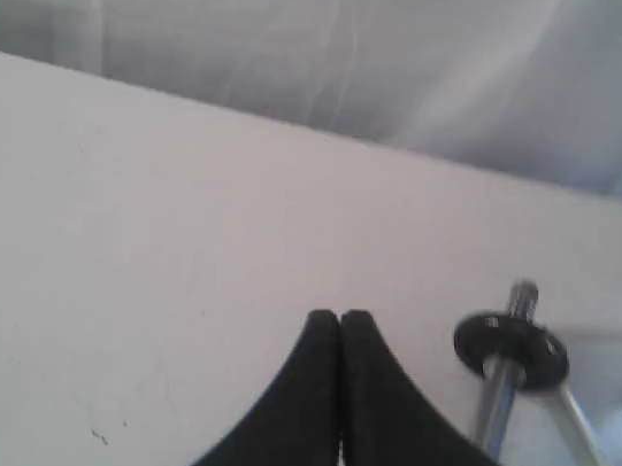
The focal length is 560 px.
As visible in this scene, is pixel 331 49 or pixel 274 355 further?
pixel 331 49

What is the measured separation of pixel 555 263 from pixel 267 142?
0.36m

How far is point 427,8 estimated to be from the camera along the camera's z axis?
0.68 metres

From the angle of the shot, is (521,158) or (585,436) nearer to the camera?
(585,436)

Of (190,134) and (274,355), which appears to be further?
(190,134)

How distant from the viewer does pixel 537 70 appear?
2.412ft

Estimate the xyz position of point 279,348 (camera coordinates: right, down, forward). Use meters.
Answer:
(-0.024, 0.089, 0.445)

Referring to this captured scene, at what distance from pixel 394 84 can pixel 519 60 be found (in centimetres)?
16.4

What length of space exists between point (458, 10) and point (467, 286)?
349mm

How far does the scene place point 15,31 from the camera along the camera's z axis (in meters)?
0.70

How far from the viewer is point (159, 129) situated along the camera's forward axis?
0.62 meters

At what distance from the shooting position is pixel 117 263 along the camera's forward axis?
0.47 meters

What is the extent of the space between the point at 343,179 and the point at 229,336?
269 millimetres

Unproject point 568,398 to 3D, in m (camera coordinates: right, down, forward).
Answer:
(0.218, 0.140, 0.484)

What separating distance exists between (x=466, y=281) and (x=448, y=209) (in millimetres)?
120

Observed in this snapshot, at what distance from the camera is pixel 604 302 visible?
60.7cm

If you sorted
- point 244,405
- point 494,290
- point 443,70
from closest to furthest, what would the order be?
1. point 244,405
2. point 494,290
3. point 443,70

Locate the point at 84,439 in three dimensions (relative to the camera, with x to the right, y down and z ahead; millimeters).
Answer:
(-136, 124, 358)

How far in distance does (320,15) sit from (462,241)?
1.067 ft

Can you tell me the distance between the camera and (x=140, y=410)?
1.249ft

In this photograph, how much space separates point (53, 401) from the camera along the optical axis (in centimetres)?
37.0

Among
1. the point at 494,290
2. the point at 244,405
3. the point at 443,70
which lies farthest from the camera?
the point at 443,70

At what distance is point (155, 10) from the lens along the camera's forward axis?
679 millimetres
